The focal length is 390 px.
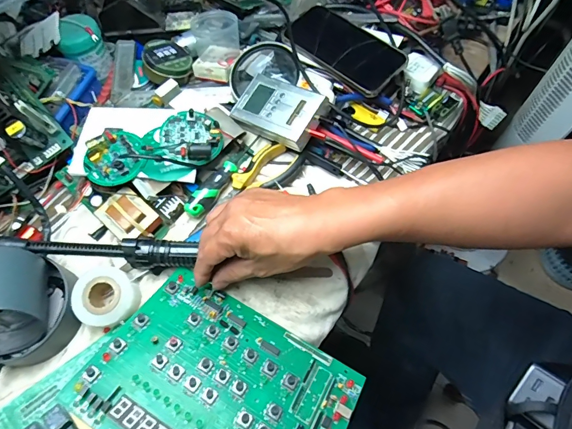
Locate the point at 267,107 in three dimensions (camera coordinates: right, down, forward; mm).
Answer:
(-23, -128, 467)

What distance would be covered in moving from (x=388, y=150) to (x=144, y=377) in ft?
1.23

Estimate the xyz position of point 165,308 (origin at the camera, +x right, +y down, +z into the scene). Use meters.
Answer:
(-0.119, 0.092, 0.379)

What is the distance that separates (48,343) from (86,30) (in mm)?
390

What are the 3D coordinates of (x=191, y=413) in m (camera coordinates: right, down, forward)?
(-0.078, 0.166, 0.322)

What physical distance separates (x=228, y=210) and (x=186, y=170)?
0.12m

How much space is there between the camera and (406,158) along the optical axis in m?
0.49

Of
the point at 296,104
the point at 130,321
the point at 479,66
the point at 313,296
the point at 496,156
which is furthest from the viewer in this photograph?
the point at 479,66

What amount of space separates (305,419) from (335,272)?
149 mm

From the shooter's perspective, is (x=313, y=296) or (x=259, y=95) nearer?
(x=313, y=296)

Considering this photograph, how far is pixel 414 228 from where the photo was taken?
335 mm

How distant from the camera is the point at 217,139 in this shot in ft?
1.48

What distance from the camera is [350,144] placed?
18.81 inches

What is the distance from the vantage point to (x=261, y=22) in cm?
57.9

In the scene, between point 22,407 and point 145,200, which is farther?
point 145,200

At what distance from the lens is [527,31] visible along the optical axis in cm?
62.0

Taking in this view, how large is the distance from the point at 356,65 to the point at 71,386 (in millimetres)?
547

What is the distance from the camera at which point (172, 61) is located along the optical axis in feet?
1.74

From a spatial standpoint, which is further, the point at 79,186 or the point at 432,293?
the point at 432,293

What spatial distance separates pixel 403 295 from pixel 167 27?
0.57 meters

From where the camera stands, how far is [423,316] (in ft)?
1.97

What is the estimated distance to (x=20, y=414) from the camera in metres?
0.34

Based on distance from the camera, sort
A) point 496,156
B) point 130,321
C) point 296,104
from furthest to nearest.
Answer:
1. point 296,104
2. point 130,321
3. point 496,156
